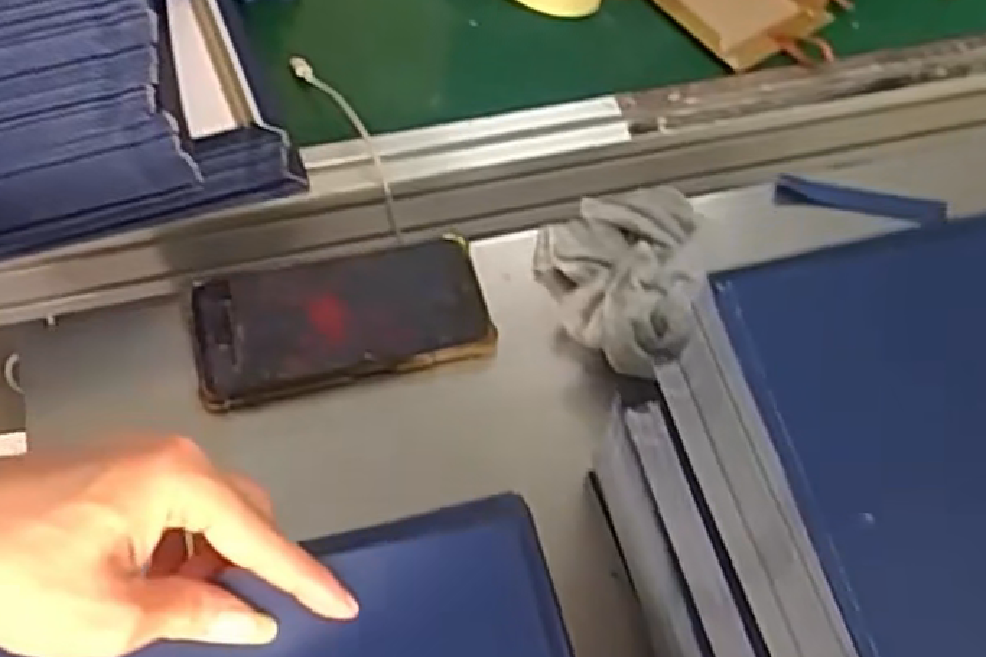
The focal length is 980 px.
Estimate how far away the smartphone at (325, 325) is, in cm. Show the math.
Edge pixels: (192, 350), (482, 292)
Actual size parallel to the image plane: about 17.0 cm
Size in pixels = sqrt((482 - 192)^2 + (350 - 292)^2) = 296 px
Distance = focal length * actual size / size in pixels = 980 * 17.0 / 296 = 56.3 cm
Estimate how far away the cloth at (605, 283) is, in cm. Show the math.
Edge pixels: (638, 190), (638, 381)
Actual size parallel to the image plane: about 11.1 cm
Size in pixels = 381 - 190 = 191 px
Distance = focal length * actual size / size in pixels = 980 * 11.1 / 191 = 57.0 cm
